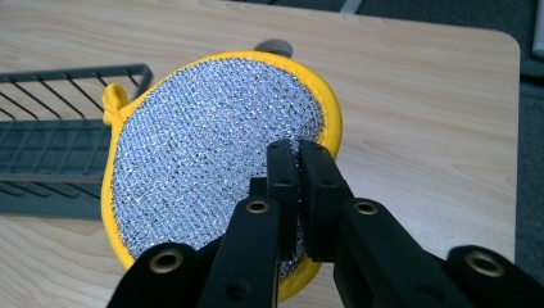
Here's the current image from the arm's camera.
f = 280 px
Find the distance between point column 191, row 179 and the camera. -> ~12.9 cm
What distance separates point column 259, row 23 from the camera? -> ~36.2 cm
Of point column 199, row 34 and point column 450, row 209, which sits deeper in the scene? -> Point column 199, row 34
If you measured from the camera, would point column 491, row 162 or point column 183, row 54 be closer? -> Point column 491, row 162
